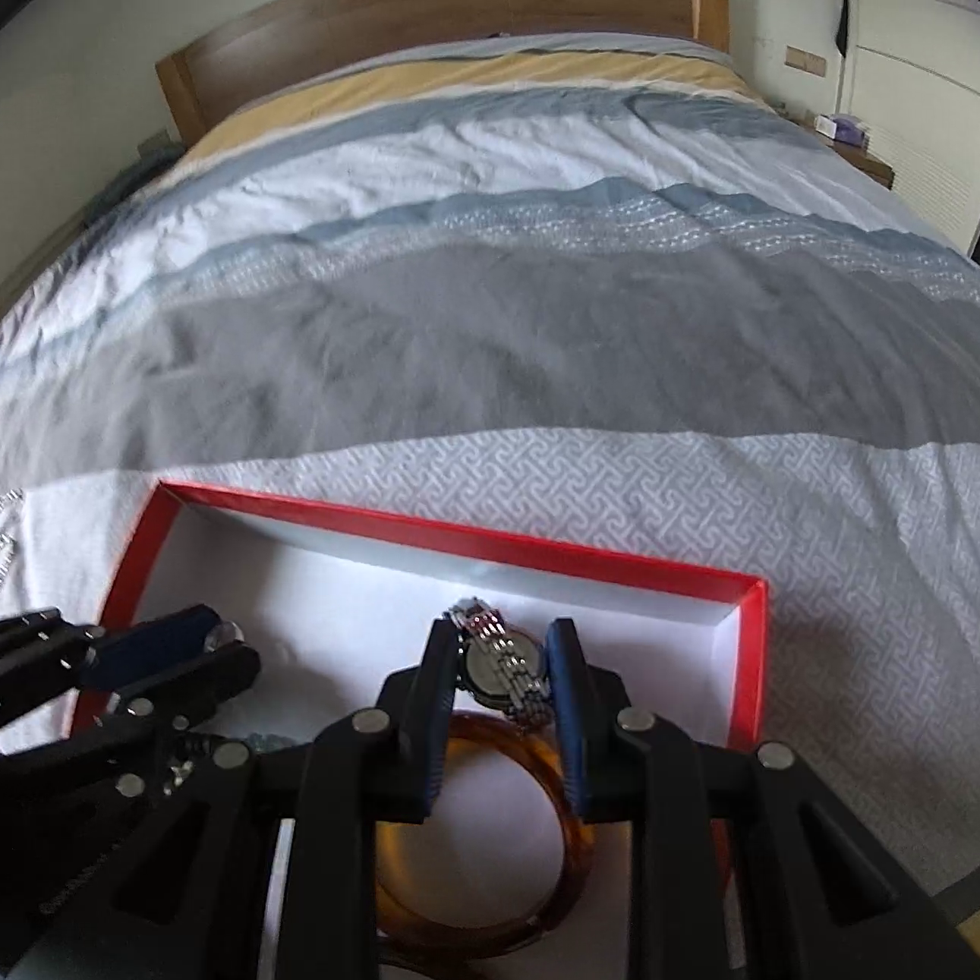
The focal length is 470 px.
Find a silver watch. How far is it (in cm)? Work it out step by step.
Position in the image: (503, 672)
Opposite edges: (490, 606), (510, 719)
Size in the image = √((510 - 490)² + (719 - 606)²) = 115 px
Physical size ≈ 3.0 cm
Depth = focal length × physical size / size in the image = 470 × 3.0 / 115 = 12.3 cm
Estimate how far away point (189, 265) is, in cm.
32.6
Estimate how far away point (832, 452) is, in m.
0.15
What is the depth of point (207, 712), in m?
0.11
